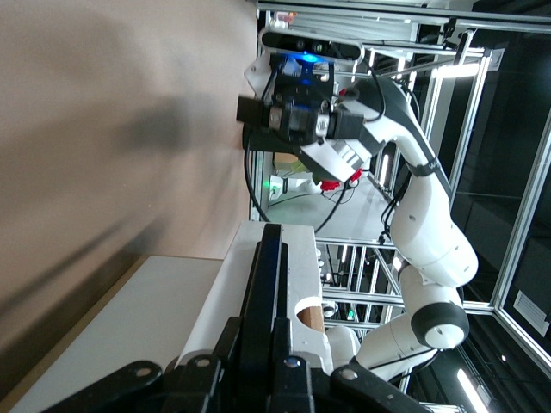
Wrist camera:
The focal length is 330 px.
Query: Roughly how much farther back than the handle seen at (311, 315) is the spot at (177, 312)? Answer in centimeters. No need to be exact.
Result: 10 cm.
Query: what's the real distance the handle seen at (311, 315) to the spot at (261, 36)
Answer in centimeters. No need to be exact.
Result: 28 cm.
Query: What's the z-distance of the spot at (104, 220) from the camera? Answer in centimeters. No need to be exact.
Result: 32 cm.
Query: is the spot at (99, 166) further away than 40 cm from cam
Reply YES or NO.
Result: NO.
Query: So how far away from us is the spot at (17, 221) in this picture? Answer in centimeters. No need to be exact.
Result: 21 cm.
